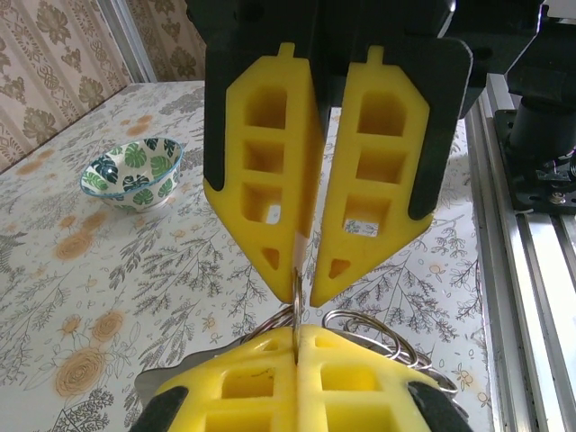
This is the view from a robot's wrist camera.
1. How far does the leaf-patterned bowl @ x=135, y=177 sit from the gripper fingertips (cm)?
43.8 centimetres
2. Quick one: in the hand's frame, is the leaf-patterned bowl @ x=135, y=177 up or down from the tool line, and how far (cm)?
8.6 centimetres down
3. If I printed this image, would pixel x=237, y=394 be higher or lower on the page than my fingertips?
lower
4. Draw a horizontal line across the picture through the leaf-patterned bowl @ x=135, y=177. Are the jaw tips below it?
yes
